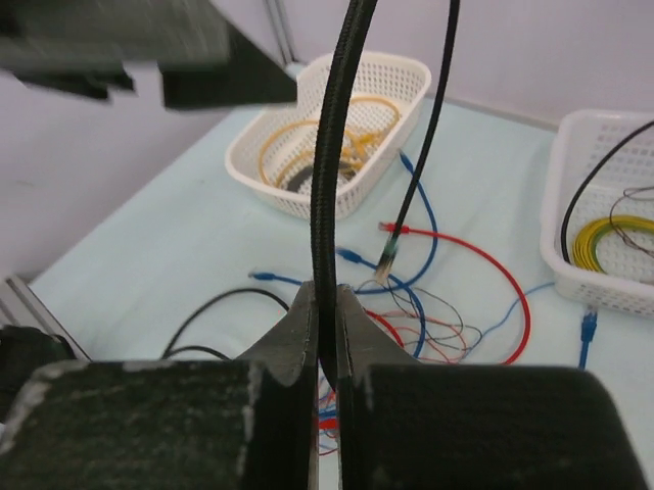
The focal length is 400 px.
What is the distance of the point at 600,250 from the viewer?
498 millimetres

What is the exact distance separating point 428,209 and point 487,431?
22.94 inches

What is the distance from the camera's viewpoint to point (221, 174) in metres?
0.738

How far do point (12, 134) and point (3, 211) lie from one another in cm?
12.9

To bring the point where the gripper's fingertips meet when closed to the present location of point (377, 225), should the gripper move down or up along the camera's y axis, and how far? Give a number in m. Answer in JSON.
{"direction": "up", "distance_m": 0.050}

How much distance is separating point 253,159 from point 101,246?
306mm

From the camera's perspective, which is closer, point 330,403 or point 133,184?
point 330,403

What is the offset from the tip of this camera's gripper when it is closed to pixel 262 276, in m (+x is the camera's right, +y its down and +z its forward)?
(-0.100, 0.025, 0.432)

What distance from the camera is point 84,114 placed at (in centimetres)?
67.2

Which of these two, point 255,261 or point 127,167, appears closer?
point 255,261

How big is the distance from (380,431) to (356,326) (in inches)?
2.65

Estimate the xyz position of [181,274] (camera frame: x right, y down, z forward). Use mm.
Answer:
(-233, 41, 618)

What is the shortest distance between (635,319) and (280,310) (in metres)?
0.427

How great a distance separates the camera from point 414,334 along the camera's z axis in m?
0.490

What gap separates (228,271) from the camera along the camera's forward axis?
0.604m

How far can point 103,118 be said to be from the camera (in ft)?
2.290

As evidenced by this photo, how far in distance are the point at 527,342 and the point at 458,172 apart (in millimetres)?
287

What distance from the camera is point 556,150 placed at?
48.1 centimetres

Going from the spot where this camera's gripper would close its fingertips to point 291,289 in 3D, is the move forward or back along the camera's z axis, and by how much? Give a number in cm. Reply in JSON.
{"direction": "forward", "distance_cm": 41.3}

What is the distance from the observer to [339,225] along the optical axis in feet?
2.009

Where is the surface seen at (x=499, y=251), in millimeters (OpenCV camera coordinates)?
(224, 5, 533)

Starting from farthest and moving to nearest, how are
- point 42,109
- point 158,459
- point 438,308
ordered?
point 42,109
point 438,308
point 158,459

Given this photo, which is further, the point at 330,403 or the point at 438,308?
the point at 438,308

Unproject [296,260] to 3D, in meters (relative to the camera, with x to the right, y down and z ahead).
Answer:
(-0.051, 0.019, 0.589)

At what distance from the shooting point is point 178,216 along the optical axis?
694 millimetres

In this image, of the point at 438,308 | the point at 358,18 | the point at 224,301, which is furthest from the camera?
the point at 224,301

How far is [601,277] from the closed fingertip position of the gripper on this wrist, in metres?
0.344
